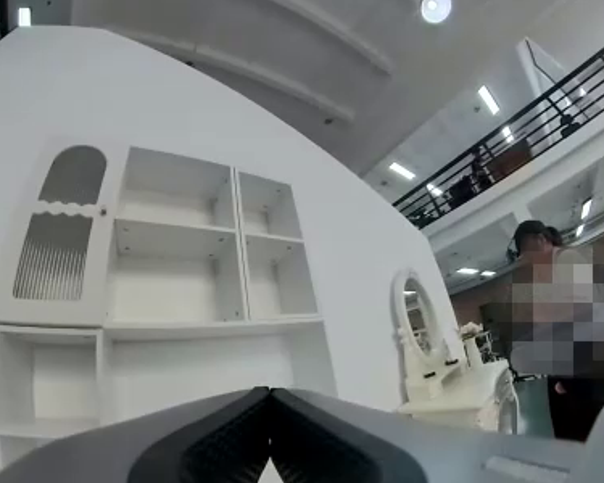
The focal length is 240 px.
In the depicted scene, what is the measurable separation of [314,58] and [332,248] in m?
4.323

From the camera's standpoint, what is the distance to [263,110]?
5.810 feet

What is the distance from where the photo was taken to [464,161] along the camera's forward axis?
14.046ft

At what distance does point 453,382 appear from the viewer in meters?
1.307

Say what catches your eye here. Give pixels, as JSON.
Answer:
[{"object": "person", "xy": [564, 398]}]

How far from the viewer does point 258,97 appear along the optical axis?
434.5 cm

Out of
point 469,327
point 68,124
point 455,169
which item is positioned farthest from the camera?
point 455,169

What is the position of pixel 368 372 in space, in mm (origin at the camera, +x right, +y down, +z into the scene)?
(353, 658, 1123)

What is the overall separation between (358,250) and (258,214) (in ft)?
2.317

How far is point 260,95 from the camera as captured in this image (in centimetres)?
433.4

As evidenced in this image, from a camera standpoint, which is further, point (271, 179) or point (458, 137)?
point (458, 137)

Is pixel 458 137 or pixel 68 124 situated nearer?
pixel 68 124

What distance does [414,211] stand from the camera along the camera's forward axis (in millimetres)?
4820

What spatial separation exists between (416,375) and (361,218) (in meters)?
1.112

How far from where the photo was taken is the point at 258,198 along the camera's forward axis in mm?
1108

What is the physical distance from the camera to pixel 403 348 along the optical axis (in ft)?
4.564

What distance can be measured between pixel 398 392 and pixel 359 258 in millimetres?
831

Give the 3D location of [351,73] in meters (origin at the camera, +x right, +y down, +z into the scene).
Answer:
(1.025, -3.293, 4.391)
